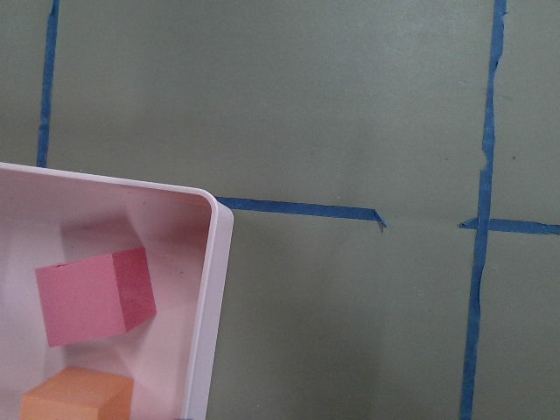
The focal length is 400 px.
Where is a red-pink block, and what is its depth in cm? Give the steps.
Pixel: (95, 296)
Endpoints: (88, 258), (105, 338)
Apparent size = √((105 − 88)² + (338 − 258)²) = 82 px
Physical size ≈ 6.1 cm
Distance = focal length × physical size ÷ apparent size = 400 × 6.1 ÷ 82 = 29.8 cm
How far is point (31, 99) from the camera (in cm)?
37.8
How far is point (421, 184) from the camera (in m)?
0.346
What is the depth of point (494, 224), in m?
0.341
